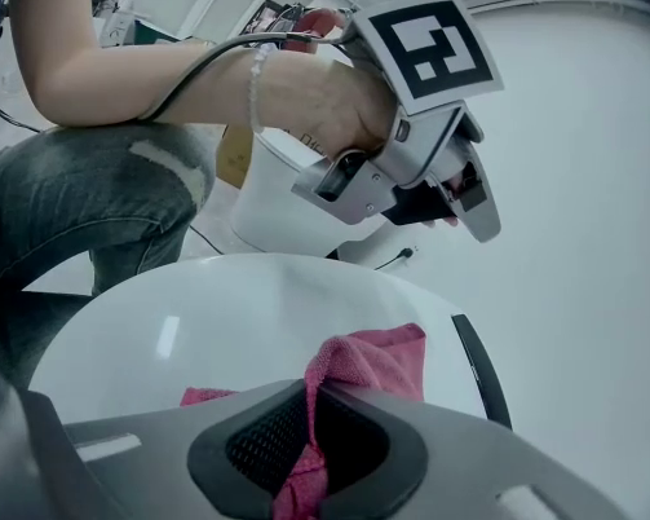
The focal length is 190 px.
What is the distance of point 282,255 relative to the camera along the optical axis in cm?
18.2

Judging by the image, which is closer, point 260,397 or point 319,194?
point 260,397

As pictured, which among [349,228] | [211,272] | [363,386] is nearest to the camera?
[363,386]

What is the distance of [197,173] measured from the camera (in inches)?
6.47

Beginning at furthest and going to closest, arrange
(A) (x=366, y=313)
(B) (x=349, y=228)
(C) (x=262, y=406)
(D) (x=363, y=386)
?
(B) (x=349, y=228) → (A) (x=366, y=313) → (D) (x=363, y=386) → (C) (x=262, y=406)

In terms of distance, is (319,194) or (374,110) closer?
(374,110)

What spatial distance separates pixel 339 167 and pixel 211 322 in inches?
5.50

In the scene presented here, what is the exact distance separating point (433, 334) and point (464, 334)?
9.4 cm

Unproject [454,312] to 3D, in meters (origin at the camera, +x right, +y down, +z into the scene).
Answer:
(0.241, 0.092, 0.318)

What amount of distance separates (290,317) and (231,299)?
0.154 feet

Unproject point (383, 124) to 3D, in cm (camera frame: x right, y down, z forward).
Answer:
(3.7, -8.5, 10.8)

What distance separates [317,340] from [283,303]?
41 mm

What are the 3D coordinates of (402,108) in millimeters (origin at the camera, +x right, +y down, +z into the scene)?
(41, -80, 86)

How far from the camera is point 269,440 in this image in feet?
0.186

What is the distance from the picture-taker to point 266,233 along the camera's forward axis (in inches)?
30.32

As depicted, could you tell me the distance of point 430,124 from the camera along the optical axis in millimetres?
89

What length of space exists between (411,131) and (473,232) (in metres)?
0.107

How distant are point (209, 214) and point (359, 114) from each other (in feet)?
2.739

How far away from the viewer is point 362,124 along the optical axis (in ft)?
0.374

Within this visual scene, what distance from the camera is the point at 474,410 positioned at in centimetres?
18.1

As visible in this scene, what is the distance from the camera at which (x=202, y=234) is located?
67.4 centimetres

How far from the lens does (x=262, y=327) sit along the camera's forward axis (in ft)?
0.425

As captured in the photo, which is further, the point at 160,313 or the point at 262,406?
the point at 160,313
